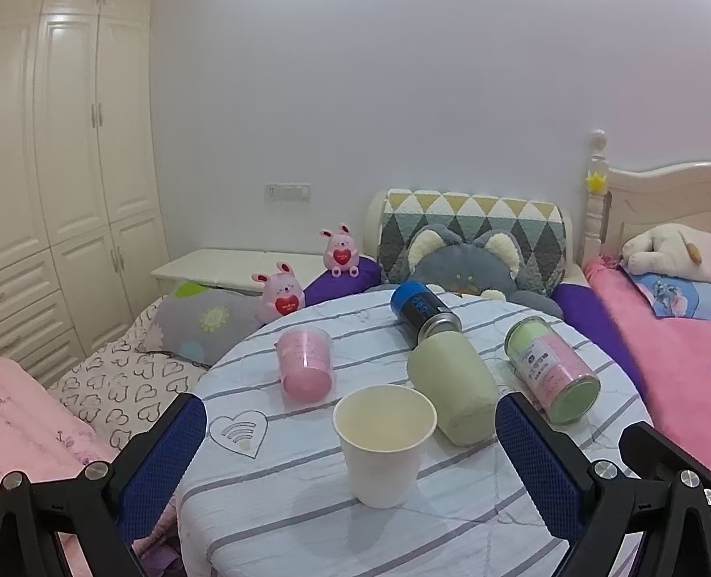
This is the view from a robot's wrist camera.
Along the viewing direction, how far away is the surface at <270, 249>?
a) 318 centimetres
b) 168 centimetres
b)
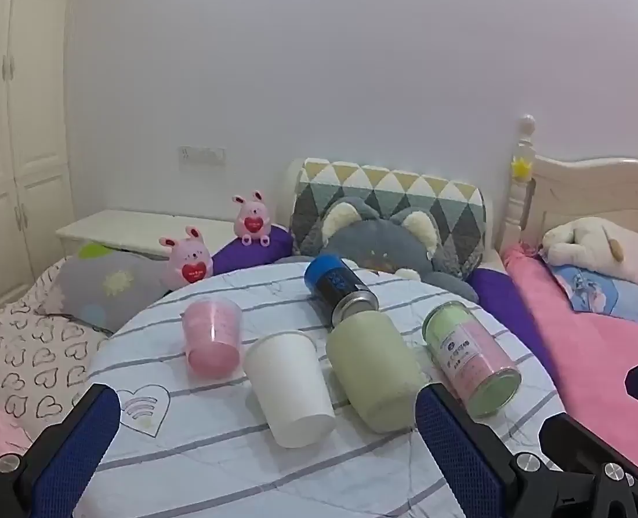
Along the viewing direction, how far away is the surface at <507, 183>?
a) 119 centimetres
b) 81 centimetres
a)
